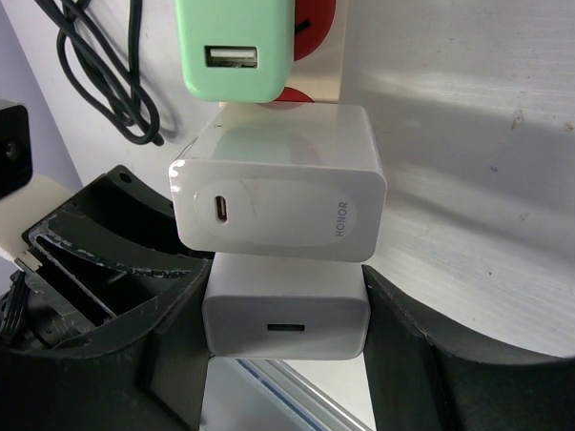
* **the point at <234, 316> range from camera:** 12 cm
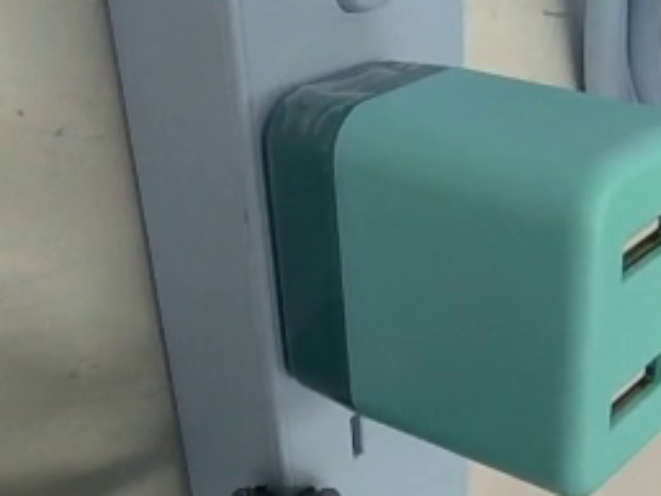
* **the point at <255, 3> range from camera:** 12 cm
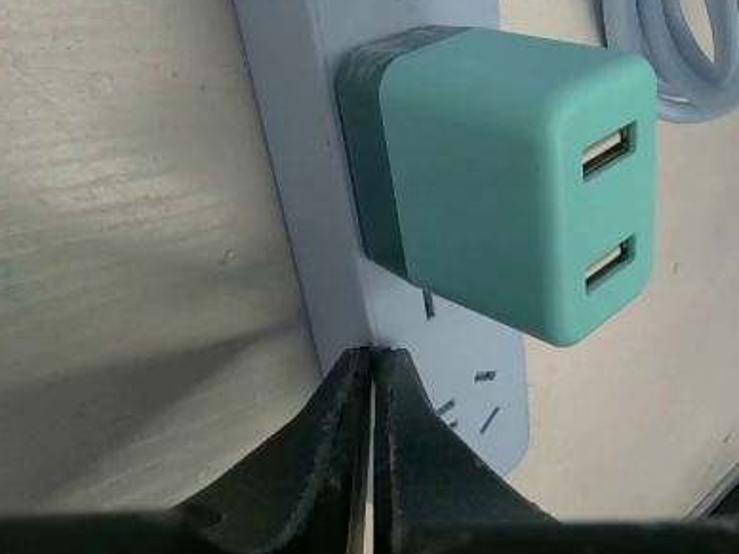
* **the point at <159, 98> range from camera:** 13 cm
